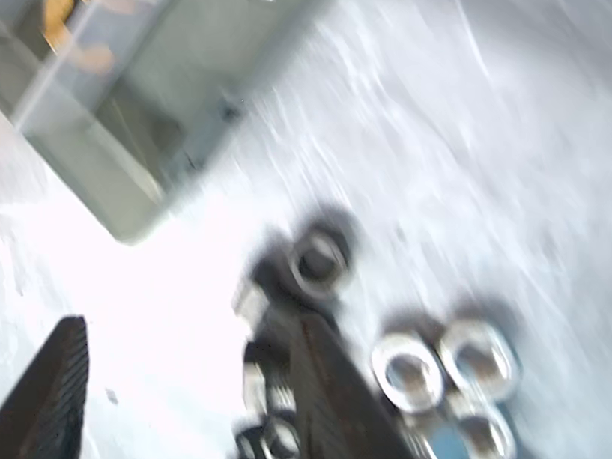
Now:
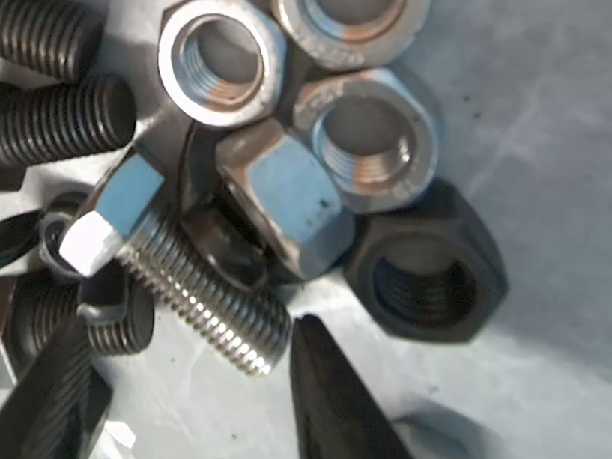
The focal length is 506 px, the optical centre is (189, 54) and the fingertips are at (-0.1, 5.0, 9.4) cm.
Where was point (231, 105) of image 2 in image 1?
[413, 401]
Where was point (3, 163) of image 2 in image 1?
[278, 397]
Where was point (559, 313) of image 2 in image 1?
out of view
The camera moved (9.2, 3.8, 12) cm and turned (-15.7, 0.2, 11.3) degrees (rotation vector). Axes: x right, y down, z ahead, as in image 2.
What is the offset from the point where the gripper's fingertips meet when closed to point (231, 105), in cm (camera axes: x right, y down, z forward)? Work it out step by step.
In image 1: (413, 401)
Lens distortion: small
Without the rotation = (413, 401) rotated by (15.7, -0.2, -11.3) degrees = (428, 184)
Parallax in x = 428 - 231 = 197 px
Pixels from centre = 428 - 189 = 239 px
Depth = (focal length * move right - pixels from centre * move ahead) / parallax = (506 * 9.2 - 239 * 12) / 197 = (4655.2 - 2868) / 197 = 1787.2 / 197 = 9.1 cm
Right of the camera = (x - centre x) * depth / focal length = (231 - 189) * 9.1 / 506 = 0.8 cm
Down from the camera = (y - centre y) * depth / focal length = (105 - 54) * 9.1 / 506 = 0.9 cm
Offset = (right, down, depth) - fingertips = (0.8, 0.9, 9.1) - (-0.1, 5.0, 9.4) = (0.9, -4.1, -0.3) cm
Would the fingertips close on that exact spot? no
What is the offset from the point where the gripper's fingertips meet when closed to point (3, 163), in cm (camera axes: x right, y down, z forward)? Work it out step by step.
In image 1: (278, 397)
Lens distortion: small
Without the rotation = (278, 397) rotated by (15.7, -0.2, -11.3) degrees = (310, 203)
Parallax in x = 310 - 3 = 307 px
Pixels from centre = 310 - 189 = 121 px
Depth = (focal length * move right - pixels from centre * move ahead) / parallax = (506 * 9.2 - 121 * 12) / 307 = (4655.2 - 1452) / 307 = 3203.2 / 307 = 10.4 cm
Right of the camera ~ -3.9 cm
Down from the camera ~ 2.1 cm
Offset = (right, down, depth) - fingertips = (-3.9, 2.1, 10.4) - (-0.1, 5.0, 9.4) = (-3.8, -2.9, 1.0) cm
Would the fingertips close on that exact spot? no
